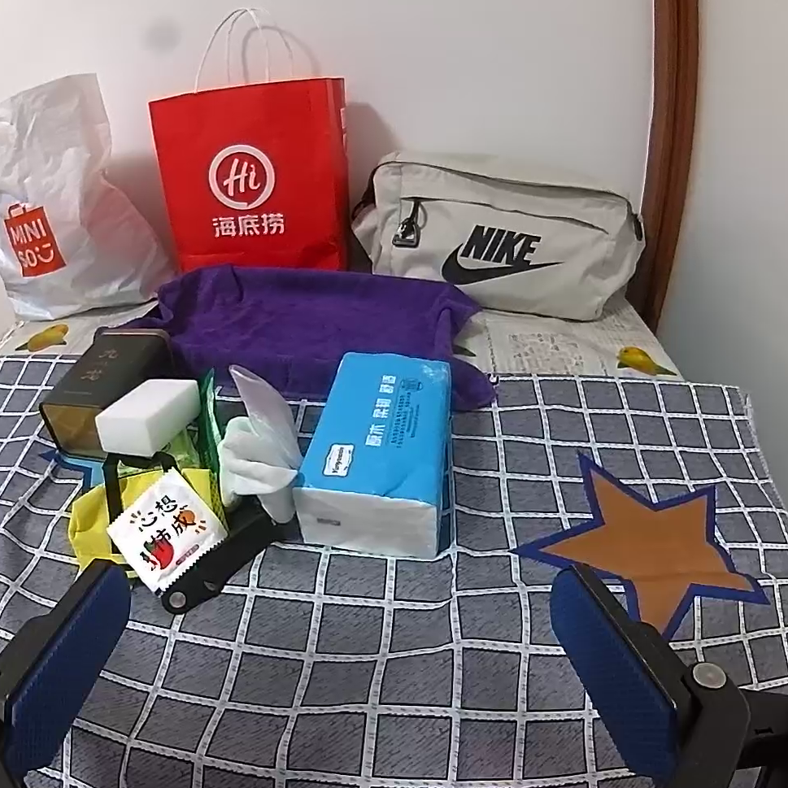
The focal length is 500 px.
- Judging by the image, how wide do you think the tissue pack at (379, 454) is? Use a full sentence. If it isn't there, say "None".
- The breadth of the tissue pack at (379, 454) is about 9.2 centimetres.
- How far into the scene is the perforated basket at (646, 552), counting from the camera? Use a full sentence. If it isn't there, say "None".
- None
